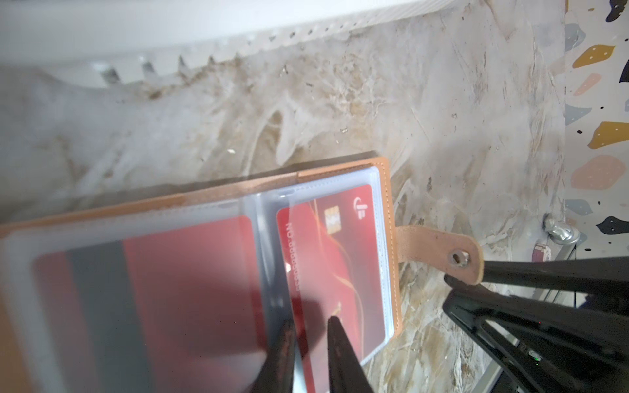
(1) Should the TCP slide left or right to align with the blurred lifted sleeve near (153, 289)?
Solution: Left
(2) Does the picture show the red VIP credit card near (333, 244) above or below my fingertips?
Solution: Above
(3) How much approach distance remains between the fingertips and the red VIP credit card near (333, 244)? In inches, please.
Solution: 0.8 inches
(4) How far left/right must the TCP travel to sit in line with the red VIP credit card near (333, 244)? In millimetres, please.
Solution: 10 millimetres to the right
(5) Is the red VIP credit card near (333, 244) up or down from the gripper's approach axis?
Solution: Up
